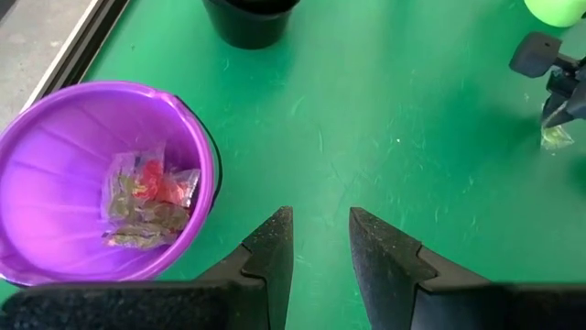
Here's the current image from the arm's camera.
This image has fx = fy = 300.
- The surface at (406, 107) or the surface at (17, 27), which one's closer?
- the surface at (406, 107)
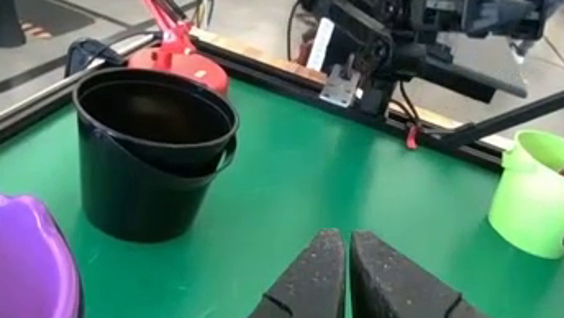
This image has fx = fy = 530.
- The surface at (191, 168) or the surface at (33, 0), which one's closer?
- the surface at (191, 168)
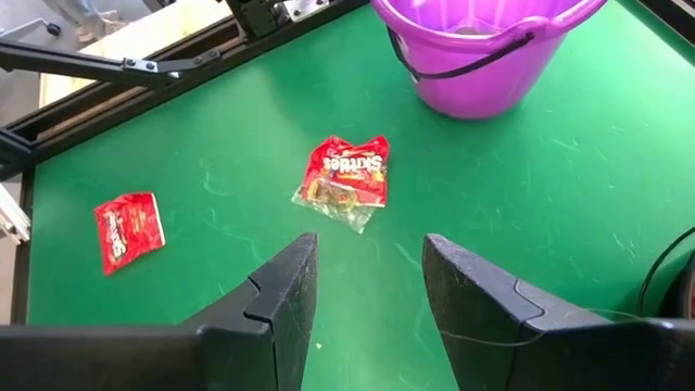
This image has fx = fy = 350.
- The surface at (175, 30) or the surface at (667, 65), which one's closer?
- the surface at (667, 65)
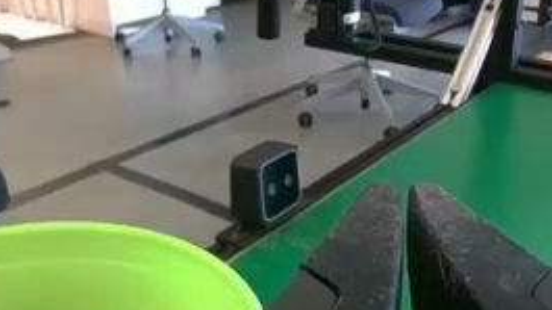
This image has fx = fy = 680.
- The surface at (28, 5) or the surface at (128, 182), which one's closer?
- the surface at (128, 182)
